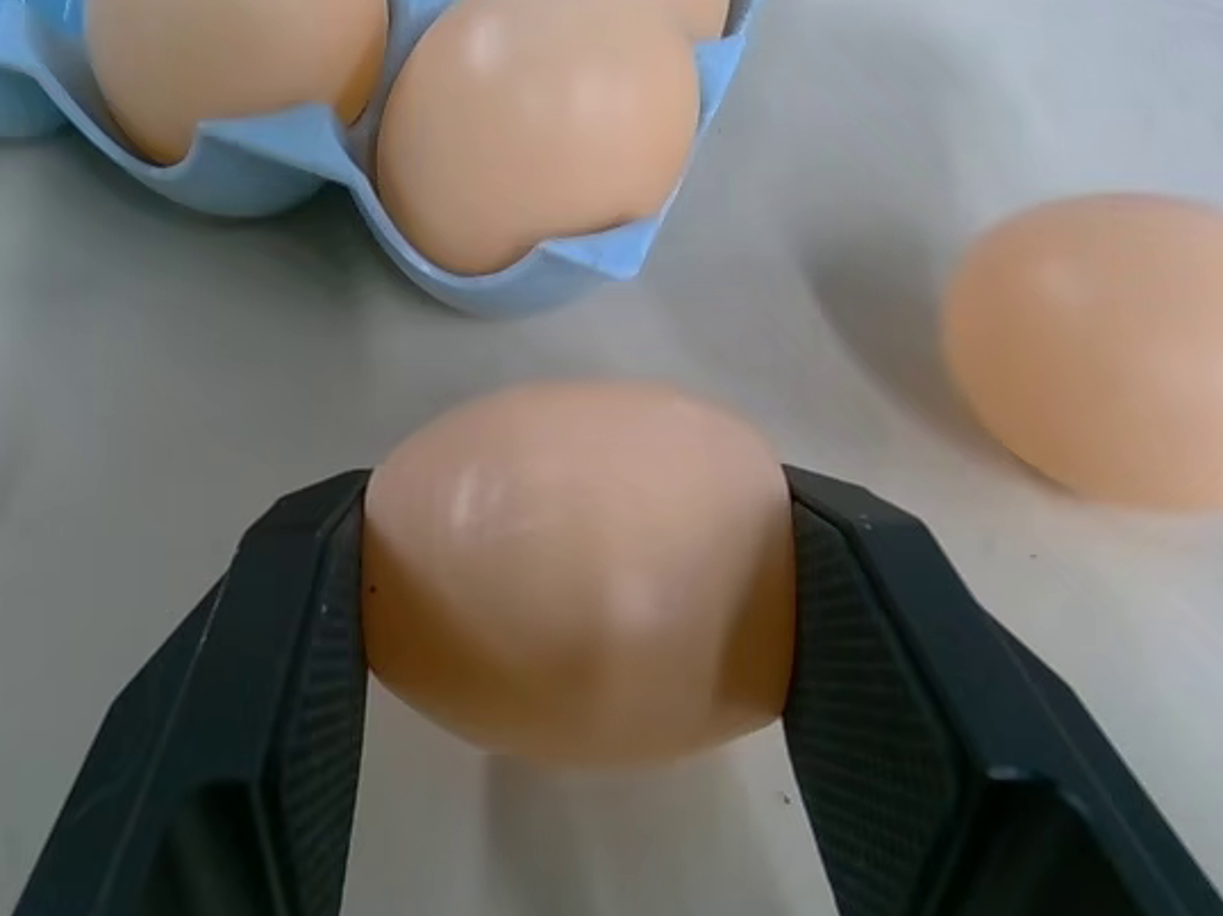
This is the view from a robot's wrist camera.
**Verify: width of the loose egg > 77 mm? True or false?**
False.

